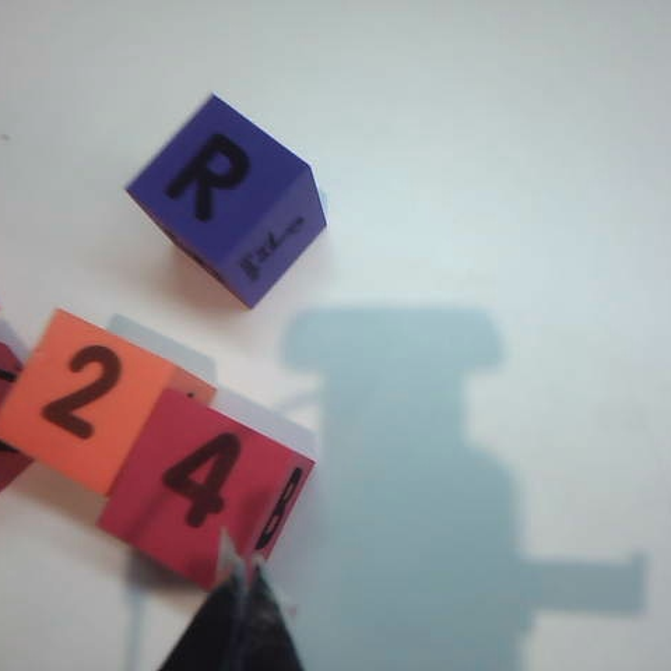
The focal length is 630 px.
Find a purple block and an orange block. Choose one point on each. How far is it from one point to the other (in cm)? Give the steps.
Purple block: at (232, 196), depth: about 23.1 cm
Orange block: at (80, 401), depth: about 22.1 cm
Offset across the image: about 9.0 cm
Depth offset = 23.1 - 22.1 = 1.0 cm
Distance = sqrt(offset across the image^2 + depth offset^2) = sqrt(9.0^2 + 1.0^2) = 9.1 cm
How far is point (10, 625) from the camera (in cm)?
25.6
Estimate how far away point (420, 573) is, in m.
0.238
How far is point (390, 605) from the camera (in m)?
0.237
